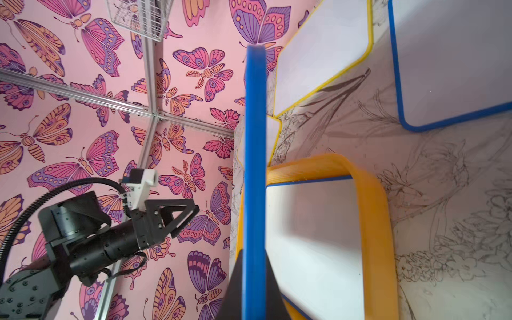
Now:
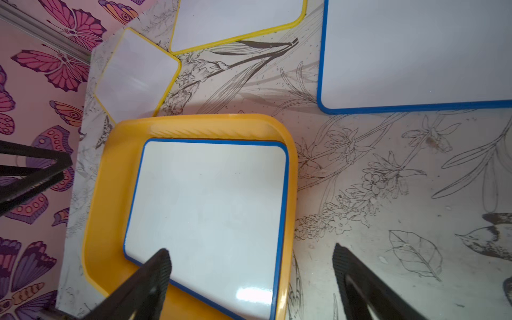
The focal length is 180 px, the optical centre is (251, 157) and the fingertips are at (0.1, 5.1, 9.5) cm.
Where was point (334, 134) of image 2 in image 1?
[431, 153]
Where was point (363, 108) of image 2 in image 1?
[458, 117]
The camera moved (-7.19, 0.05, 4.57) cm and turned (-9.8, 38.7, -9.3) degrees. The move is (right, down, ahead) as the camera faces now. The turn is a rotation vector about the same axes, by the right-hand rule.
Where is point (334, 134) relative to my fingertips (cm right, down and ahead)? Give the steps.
Same point in image 1: (431, 153)
Lens distortion: small
Without the rotation = (431, 153) rotated by (9.8, -38.7, 9.3) degrees = (273, 139)
Parallax in x = 273 - 334 = -61 px
Pixels from centre = 273 - 251 = 22 px
Depth = (focal length * move right - pixels from centre * move ahead) / parallax = (180 * (-7.19) - 22 * 4.57) / (-61) = (-1294.2 - 100.54) / (-61) = -1394.74 / (-61) = 22.9 cm
Right of the camera: about 10.5 cm
Down from the camera: about -2.6 cm
From the fingertips = (right, down, depth) - fingertips = (10.5, -2.6, 22.9) - (0.1, 5.1, 9.5) = (10.4, -7.7, 13.4) cm
Between the fingers? no
